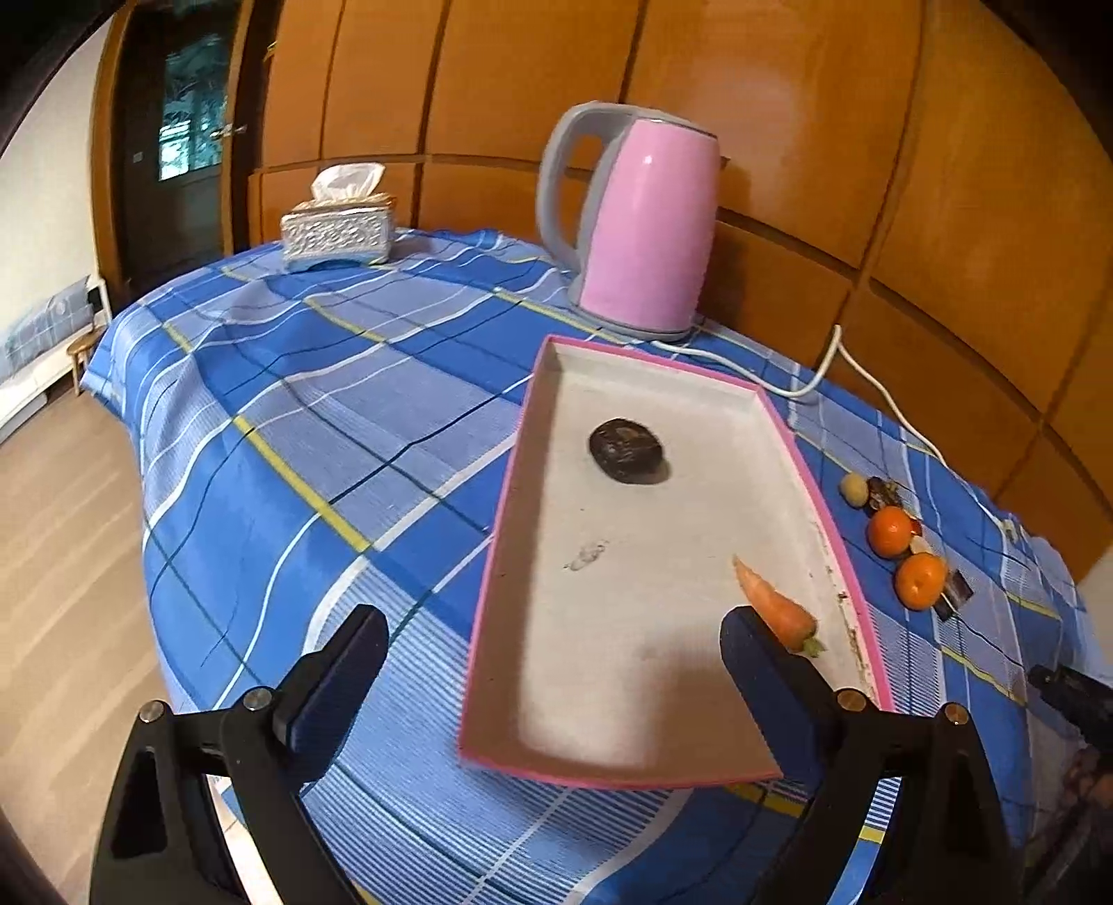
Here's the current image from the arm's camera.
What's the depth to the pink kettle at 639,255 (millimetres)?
361 millimetres

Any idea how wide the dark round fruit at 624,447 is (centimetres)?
4.3 centimetres

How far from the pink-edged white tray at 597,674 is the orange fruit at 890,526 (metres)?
0.245 metres

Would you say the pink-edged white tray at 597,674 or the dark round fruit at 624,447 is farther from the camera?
the dark round fruit

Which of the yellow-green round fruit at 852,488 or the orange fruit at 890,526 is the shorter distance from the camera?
the orange fruit

